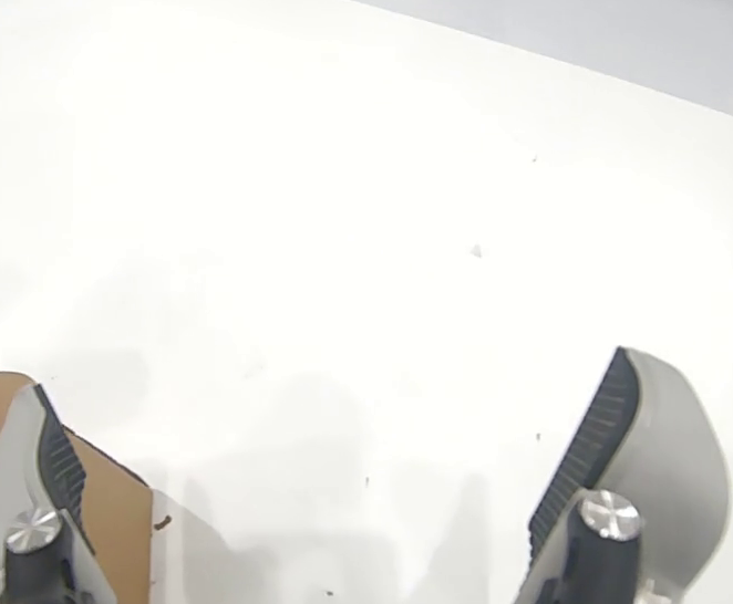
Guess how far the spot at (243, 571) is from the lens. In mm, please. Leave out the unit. 203
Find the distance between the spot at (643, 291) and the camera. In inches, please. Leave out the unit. 11.3
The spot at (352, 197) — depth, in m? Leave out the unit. 0.327
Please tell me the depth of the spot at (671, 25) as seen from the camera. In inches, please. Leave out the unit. 68.1
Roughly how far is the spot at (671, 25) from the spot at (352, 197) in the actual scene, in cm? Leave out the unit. 183.2
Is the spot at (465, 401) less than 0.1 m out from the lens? no
